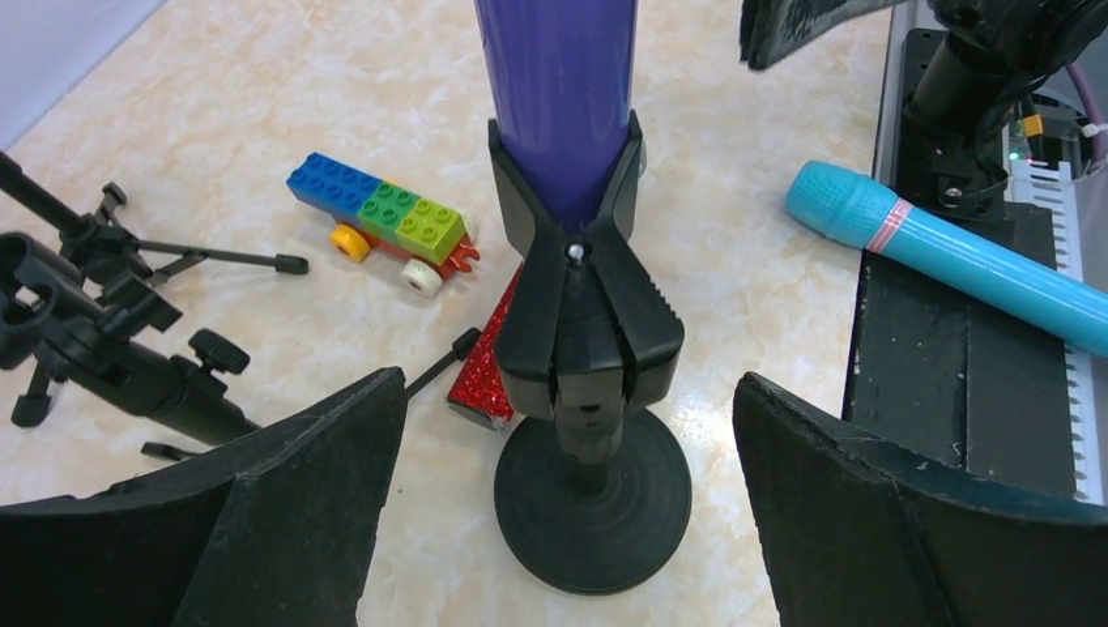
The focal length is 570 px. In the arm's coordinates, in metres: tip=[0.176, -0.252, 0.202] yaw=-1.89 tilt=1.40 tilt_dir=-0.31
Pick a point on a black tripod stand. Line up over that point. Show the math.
Black tripod stand: pixel (102, 247)
Spot straight below the gripper: (563, 386)
Error right in the image ≈ -0.302 m
Error up in the image ≈ 0.154 m
Image right, in the arm's axes = (cos(yaw), sin(yaw)) = (cos(-1.89), sin(-1.89)) = (-0.314, -0.949)
Image up, in the arm's axes = (-sin(yaw), cos(yaw)) = (0.949, -0.314)
Move = error right × image right + error up × image up = -0.302 × (-0.314, -0.949) + 0.154 × (0.949, -0.314) = (0.241, 0.238) m
Target = tip + move = (0.176, -0.252) + (0.241, 0.238) = (0.417, -0.014) m
Distance to move = √(0.241² + 0.238²) = 0.339 m
Lined up already (within 0.02 m)? 0.339 ≥ 0.02, so no
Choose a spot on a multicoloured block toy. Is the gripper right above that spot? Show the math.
Multicoloured block toy: pixel (393, 221)
Spot straight below the gripper: (563, 386)
Error right in the image ≈ -0.124 m
Error up in the image ≈ 0.176 m
Image right, in the arm's axes = (cos(yaw), sin(yaw)) = (cos(-1.89), sin(-1.89)) = (-0.314, -0.949)
Image up, in the arm's axes = (-sin(yaw), cos(yaw)) = (0.949, -0.314)
Move = error right × image right + error up × image up = -0.124 × (-0.314, -0.949) + 0.176 × (0.949, -0.314) = (0.206, 0.062) m
Target = tip + move = (0.176, -0.252) + (0.206, 0.062) = (0.382, -0.190) m
Distance to move = √(0.206² + 0.062²) = 0.215 m
Lined up (within 0.02 m)? 0.215 ≥ 0.02, so no
